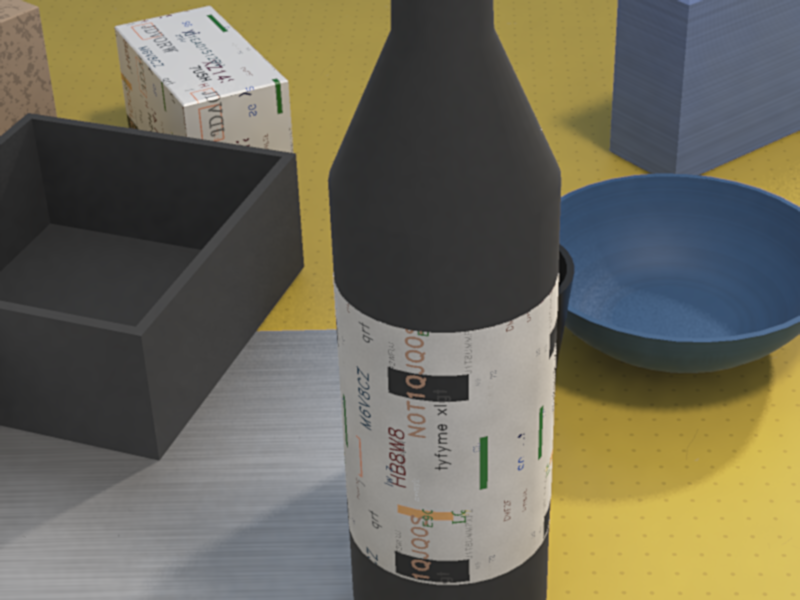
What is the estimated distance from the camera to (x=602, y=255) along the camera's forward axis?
0.787 metres

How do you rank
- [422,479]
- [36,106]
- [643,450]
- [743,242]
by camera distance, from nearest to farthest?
1. [422,479]
2. [643,450]
3. [743,242]
4. [36,106]

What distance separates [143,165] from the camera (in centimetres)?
80.2

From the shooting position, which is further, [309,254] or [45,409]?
[309,254]

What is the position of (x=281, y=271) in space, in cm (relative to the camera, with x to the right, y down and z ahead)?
(-5.9, -1.4, 77.9)

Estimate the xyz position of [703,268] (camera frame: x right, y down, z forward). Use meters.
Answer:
(0.154, -0.016, 0.787)

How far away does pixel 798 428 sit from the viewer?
0.692 meters

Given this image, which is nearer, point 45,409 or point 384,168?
point 384,168

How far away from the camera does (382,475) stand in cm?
53.8

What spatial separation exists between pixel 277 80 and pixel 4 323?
0.236 meters

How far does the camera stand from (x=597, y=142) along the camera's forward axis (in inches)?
36.17

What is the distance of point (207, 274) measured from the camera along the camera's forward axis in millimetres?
696

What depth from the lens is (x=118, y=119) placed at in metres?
0.960

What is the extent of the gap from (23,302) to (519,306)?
0.364 m

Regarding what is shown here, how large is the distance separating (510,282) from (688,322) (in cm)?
28.5

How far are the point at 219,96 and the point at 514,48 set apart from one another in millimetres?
275

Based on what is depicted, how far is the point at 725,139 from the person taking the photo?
880 mm
